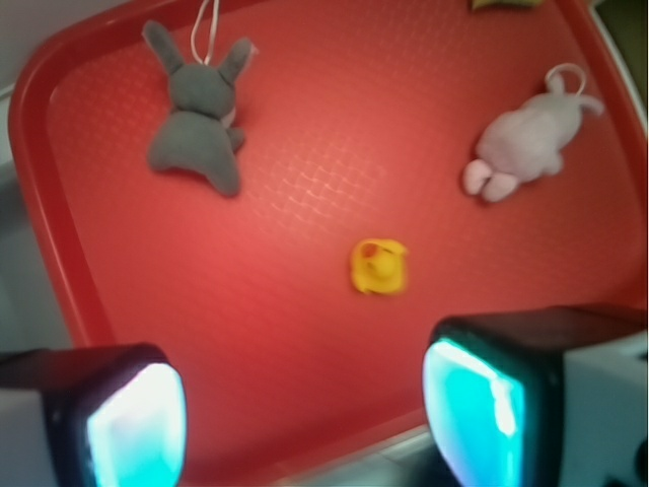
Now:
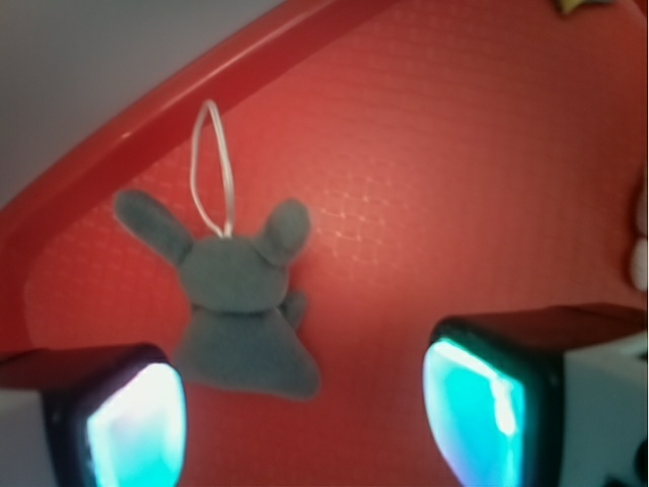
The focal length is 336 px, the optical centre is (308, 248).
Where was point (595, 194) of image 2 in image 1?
[455, 125]
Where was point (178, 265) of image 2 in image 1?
[171, 72]
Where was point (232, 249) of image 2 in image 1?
[205, 68]
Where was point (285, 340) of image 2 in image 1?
[222, 137]
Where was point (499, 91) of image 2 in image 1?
[407, 45]
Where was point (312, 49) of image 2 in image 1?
out of view
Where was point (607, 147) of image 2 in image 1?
[474, 99]
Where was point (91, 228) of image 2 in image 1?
[115, 62]
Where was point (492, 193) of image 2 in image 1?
[384, 105]
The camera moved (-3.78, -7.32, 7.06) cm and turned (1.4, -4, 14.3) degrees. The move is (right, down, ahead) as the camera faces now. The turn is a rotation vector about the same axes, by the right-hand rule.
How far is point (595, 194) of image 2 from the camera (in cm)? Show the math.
In image 1: (455, 125)
Lens distortion: too large to triangulate
Depth: about 13.6 cm
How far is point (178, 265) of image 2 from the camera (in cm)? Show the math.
In image 1: (171, 72)
Lens distortion: small
Corrected for the turn = (171, 72) rotated by (-1.4, 4, -14.3) degrees = (163, 122)
Disparity in y = 122 - 265 = -143 px
Pixels from centre = 122 - 248 = -126 px
Depth = (focal length * move down - pixels from centre * move ahead) / disparity = (336 * (-7.32) - (-126) * 7.06) / (-143) = (-2459.52 - (-889.56)) / (-143) = -1569.96 / (-143) = 11.0 cm
